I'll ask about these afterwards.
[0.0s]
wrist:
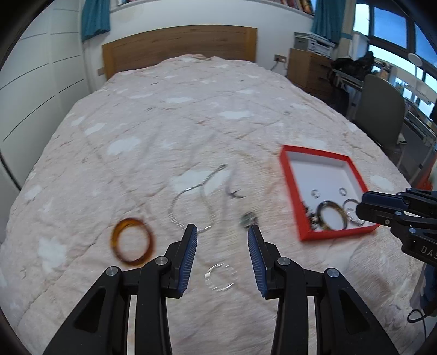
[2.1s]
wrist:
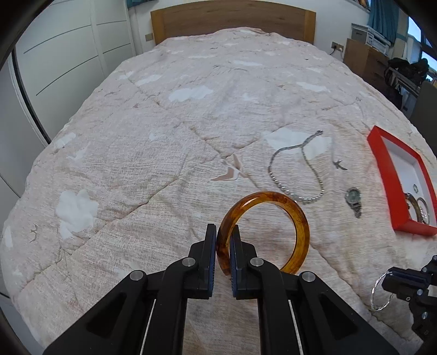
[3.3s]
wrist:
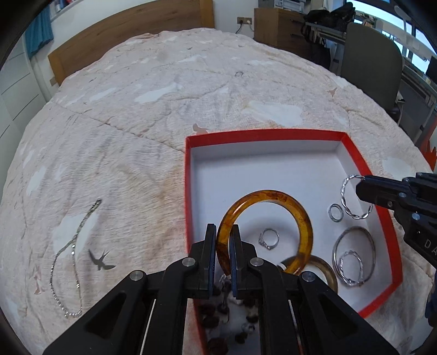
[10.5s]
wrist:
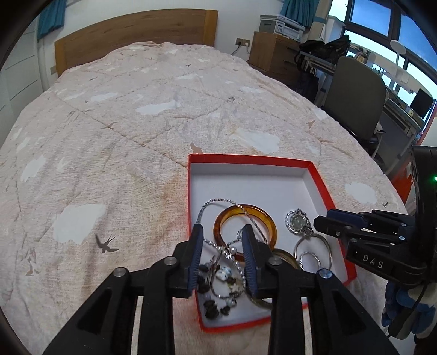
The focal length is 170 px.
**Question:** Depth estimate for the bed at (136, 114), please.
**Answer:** Roughly 348 mm.

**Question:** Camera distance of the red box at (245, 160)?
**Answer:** Roughly 236 mm.

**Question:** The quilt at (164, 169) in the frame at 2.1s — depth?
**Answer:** Roughly 202 mm.

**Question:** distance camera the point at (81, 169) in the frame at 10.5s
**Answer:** Roughly 219 mm.

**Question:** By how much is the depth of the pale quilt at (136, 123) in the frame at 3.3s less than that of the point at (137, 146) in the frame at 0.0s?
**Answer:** 126 mm.

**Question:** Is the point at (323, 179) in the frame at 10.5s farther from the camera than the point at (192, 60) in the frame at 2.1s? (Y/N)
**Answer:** N.

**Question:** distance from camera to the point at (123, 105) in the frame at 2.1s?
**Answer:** Roughly 348 mm.

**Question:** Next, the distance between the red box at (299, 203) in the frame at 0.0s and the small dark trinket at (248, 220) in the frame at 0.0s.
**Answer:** Roughly 89 mm.

